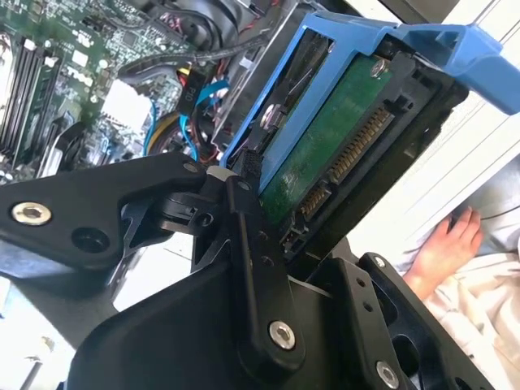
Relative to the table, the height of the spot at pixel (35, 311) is 12 inches.
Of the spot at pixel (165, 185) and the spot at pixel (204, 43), the spot at pixel (165, 185) is higher.
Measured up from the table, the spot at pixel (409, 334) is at 12 inches.
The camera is 14 inches above the table.
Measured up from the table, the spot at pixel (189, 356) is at 13 inches.
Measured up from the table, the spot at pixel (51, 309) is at 12 inches.
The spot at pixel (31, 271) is 12 inches above the table.
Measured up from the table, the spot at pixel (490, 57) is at 11 inches.
